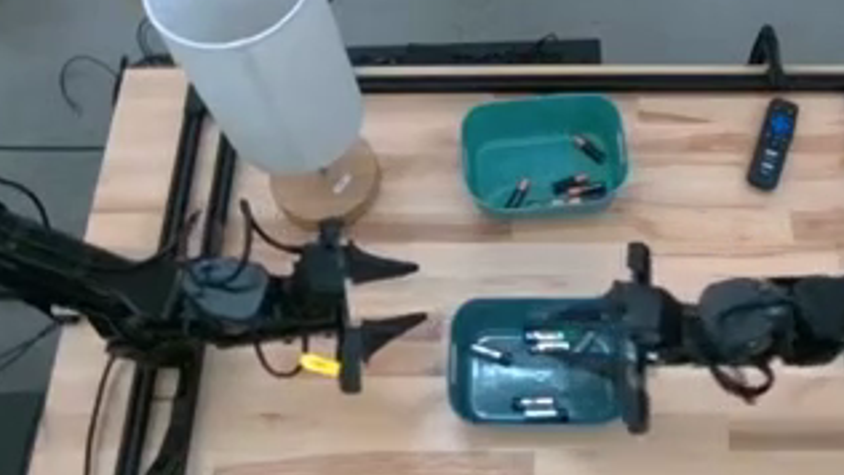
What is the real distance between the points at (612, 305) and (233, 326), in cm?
36.1
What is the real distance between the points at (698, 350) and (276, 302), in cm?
41.3
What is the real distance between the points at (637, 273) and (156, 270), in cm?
46.6
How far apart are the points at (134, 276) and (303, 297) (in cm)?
15.8
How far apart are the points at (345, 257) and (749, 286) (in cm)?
41.9
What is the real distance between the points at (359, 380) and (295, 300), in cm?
10.3
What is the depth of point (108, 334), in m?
0.89
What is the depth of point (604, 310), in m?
0.86
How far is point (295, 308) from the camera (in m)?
0.84
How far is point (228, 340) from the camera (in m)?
0.83
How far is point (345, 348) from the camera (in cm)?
82.5
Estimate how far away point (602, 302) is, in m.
0.84
